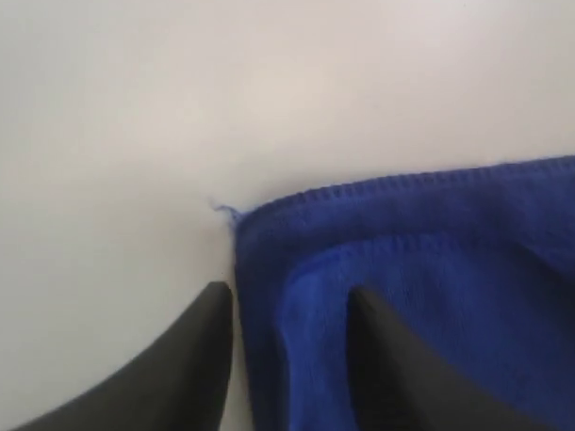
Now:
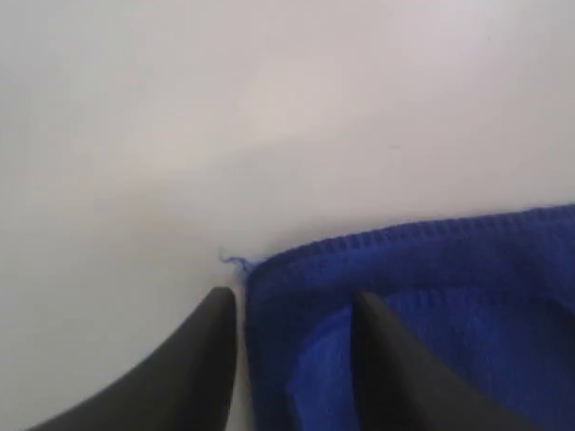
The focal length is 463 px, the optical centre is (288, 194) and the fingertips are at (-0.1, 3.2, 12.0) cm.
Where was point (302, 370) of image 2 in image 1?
[286, 303]
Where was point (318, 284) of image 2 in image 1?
[303, 229]
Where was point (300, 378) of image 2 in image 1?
[285, 311]
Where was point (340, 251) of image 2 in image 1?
[324, 201]
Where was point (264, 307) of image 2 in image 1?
[252, 250]
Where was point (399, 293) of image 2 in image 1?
[377, 238]
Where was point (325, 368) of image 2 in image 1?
[309, 304]
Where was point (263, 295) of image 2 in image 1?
[251, 240]
